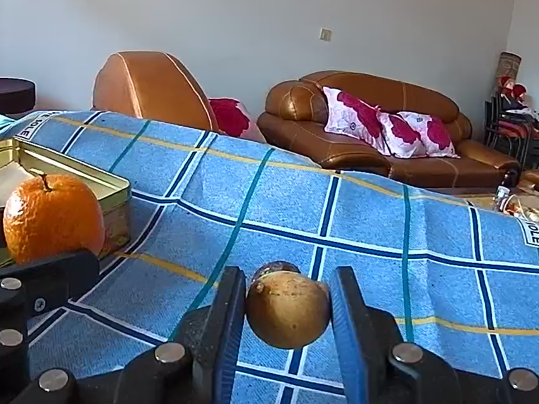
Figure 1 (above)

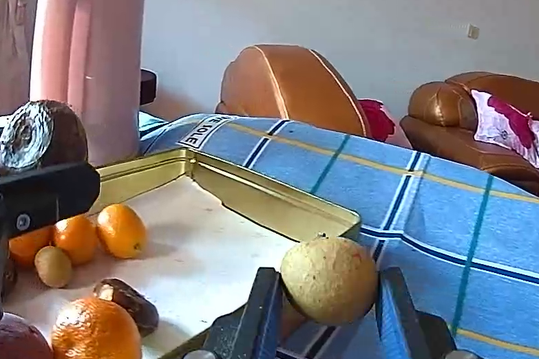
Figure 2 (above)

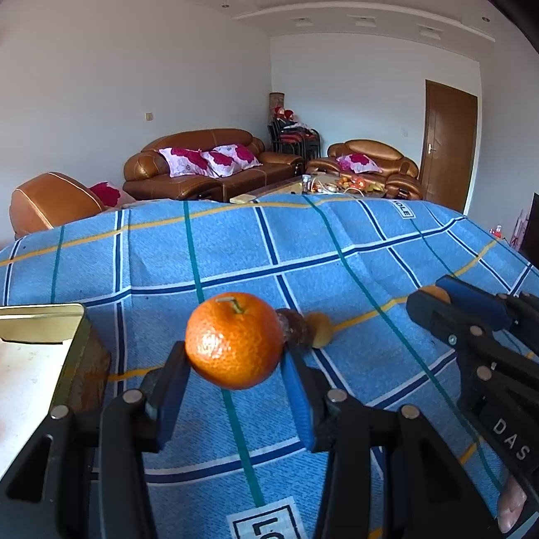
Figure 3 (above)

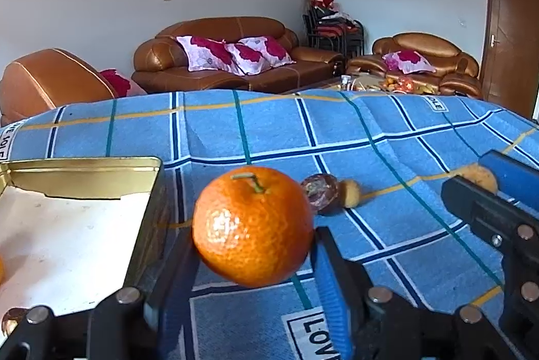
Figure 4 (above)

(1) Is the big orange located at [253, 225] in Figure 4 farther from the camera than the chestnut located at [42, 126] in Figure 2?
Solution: no
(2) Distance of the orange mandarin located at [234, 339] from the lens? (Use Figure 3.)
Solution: about 0.097 m
